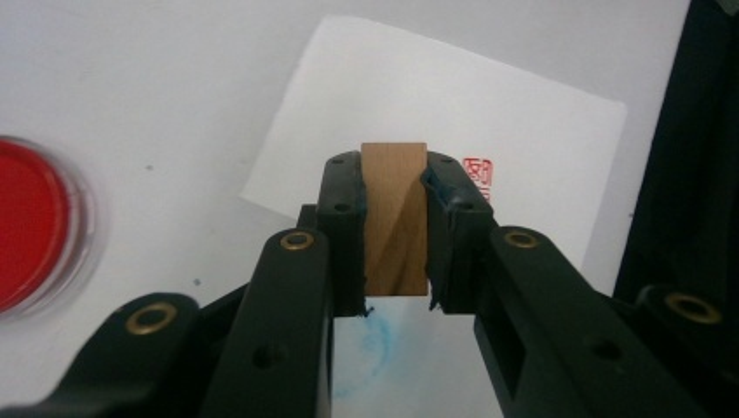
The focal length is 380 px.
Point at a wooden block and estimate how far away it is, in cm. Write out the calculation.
Position in the image: (393, 161)
Edge pixels: (393, 143), (393, 295)
Size in the image = 295 - 143 = 152 px
Real size ≈ 4.1 cm
Distance = focal length × real size / size in the image = 380 × 4.1 / 152 = 10.2 cm
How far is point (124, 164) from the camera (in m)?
0.174
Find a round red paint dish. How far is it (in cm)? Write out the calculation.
Position in the image: (47, 220)
Edge pixels: (47, 152), (47, 303)
Size in the image = 303 - 152 = 151 px
Real size ≈ 6.5 cm
Distance = focal length × real size / size in the image = 380 × 6.5 / 151 = 16.4 cm
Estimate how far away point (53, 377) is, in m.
0.159
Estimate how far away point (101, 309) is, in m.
0.163
